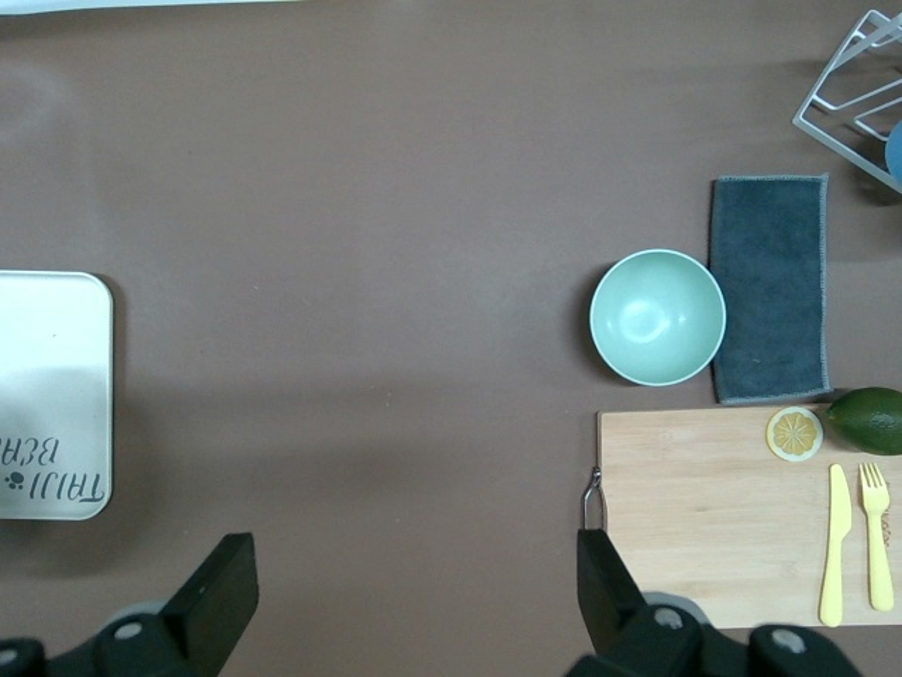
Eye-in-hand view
the slice at (794, 429) est. width: 0.06 m
distance between the slice at (794, 429) and the wooden cutting board at (719, 522): 0.13 m
